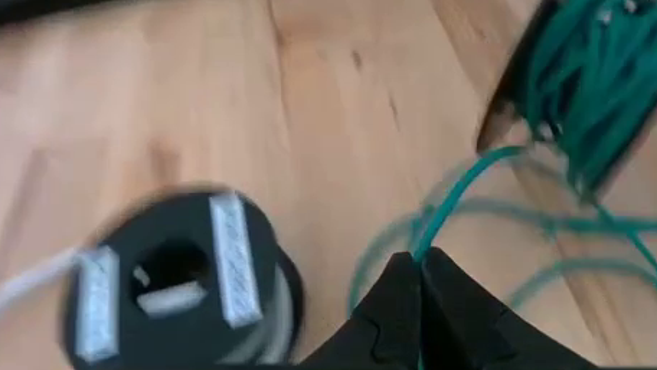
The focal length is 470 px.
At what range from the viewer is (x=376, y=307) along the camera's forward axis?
74 mm

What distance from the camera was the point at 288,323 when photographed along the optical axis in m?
0.15

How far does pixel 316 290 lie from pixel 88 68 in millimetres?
207

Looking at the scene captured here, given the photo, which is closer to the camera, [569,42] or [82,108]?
[569,42]

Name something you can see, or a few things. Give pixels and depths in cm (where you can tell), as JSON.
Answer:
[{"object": "blurred black spool", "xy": [179, 281], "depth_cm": 15.4}, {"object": "teal wire", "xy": [604, 65]}]

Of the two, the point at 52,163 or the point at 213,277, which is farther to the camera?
the point at 52,163

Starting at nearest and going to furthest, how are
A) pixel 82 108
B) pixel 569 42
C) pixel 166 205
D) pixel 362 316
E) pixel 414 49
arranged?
pixel 362 316 < pixel 569 42 < pixel 166 205 < pixel 414 49 < pixel 82 108

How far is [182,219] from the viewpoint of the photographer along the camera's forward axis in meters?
0.16

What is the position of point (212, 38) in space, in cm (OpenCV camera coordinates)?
(-6.7, -8.5, 28.0)

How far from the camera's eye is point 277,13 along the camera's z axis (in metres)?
0.28

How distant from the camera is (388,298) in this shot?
7.7 cm

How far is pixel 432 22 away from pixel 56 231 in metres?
0.21

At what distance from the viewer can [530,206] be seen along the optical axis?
170 millimetres

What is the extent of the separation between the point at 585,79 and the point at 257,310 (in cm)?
10.6

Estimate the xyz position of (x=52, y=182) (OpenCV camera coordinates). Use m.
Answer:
(-0.130, -0.001, 0.234)

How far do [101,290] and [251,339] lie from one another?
0.169ft

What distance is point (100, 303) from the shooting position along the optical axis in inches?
5.74

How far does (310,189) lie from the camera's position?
19.8 cm
